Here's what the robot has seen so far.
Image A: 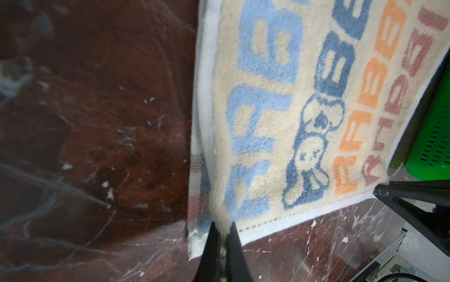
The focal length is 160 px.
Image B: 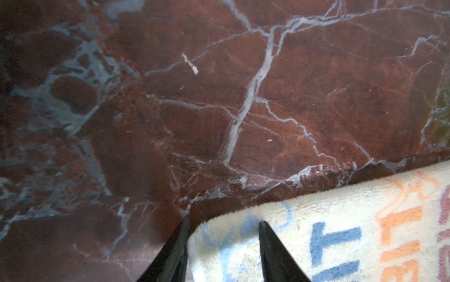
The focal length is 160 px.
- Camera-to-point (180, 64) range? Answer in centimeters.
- Maybe 8.7 cm.
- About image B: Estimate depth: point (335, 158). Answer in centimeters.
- 11.4 cm or so.
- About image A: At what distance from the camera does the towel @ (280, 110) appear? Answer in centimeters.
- Somewhere near 9.5 cm.
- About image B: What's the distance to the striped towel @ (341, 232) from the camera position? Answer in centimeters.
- 10.8 cm, roughly.
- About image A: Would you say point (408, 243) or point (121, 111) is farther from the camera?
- Point (408, 243), I'd say.
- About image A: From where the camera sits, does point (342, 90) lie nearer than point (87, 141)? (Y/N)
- N
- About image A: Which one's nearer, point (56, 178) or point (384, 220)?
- Point (56, 178), I think.
